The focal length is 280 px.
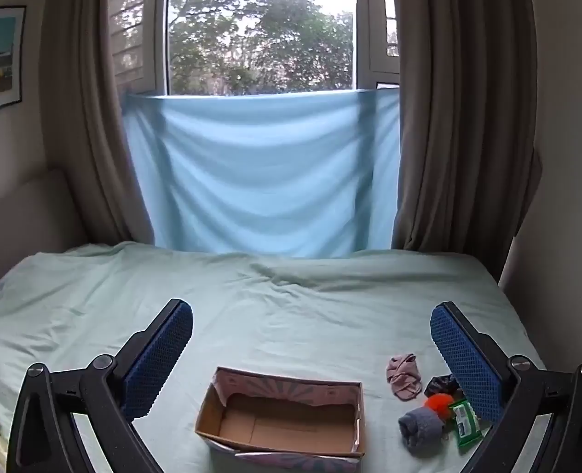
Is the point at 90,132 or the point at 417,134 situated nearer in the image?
the point at 417,134

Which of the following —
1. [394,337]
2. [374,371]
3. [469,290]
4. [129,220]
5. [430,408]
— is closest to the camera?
[430,408]

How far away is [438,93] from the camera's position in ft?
2.362

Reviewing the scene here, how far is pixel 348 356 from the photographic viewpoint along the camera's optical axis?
2.236 ft

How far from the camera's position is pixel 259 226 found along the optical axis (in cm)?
130.4

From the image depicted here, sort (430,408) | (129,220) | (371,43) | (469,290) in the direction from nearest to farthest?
1. (430,408)
2. (469,290)
3. (371,43)
4. (129,220)

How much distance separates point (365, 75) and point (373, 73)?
0.037 m

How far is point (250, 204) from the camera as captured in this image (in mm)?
1258

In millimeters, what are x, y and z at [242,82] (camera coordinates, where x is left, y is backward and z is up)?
(214, -1041, 636)

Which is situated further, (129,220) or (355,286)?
(129,220)

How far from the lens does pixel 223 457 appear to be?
1.461ft

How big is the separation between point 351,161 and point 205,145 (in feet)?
2.065

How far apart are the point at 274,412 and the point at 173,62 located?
135.0 cm

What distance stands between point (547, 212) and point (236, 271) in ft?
3.848

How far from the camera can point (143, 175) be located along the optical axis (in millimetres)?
1249

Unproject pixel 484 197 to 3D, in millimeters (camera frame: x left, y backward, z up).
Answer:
(-779, -941, 150)

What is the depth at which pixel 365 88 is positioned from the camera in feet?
3.217

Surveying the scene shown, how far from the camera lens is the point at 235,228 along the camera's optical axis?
4.344ft

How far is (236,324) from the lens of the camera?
2.636 ft

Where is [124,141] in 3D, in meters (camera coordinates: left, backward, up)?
(0.754, -1.056, 0.412)

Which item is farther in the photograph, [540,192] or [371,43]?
[371,43]

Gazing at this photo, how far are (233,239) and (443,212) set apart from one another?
37.05 inches

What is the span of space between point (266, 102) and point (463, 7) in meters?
0.855
